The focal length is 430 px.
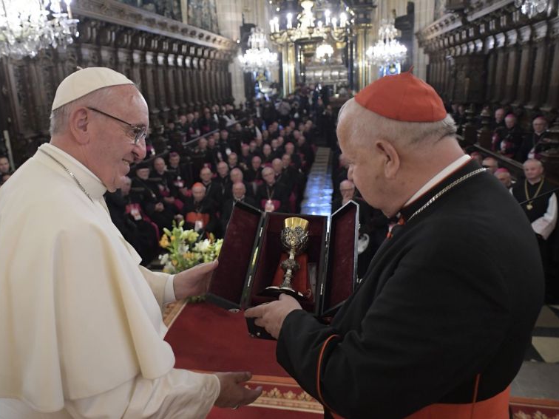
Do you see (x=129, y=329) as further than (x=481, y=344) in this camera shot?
Yes

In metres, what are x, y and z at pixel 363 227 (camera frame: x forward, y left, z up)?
(5.56, -1.10, -0.23)

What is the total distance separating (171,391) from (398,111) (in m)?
1.25

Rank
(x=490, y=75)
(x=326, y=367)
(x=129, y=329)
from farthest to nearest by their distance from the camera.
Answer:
(x=490, y=75), (x=129, y=329), (x=326, y=367)

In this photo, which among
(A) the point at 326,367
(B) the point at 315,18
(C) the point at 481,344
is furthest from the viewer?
(B) the point at 315,18

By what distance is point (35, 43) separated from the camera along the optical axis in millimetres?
5973

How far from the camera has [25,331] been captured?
1431 millimetres

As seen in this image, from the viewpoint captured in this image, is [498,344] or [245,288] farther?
[245,288]

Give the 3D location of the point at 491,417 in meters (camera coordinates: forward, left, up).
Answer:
(1.37, -0.69, -0.67)

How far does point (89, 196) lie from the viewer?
1682mm

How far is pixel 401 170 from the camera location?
4.26 ft

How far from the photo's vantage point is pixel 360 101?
134 cm

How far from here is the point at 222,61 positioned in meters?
25.2

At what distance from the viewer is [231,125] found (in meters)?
16.9

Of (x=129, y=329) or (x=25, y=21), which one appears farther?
(x=25, y=21)

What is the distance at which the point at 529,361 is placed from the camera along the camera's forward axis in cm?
349

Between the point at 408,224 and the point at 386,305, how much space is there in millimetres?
291

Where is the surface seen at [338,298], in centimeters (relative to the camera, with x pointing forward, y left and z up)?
(207, -29, -43)

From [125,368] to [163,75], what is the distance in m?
17.1

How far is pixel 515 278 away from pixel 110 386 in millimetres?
1304

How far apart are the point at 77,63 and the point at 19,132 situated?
303cm

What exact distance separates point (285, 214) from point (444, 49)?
1995 centimetres

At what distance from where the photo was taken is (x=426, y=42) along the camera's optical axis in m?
22.7
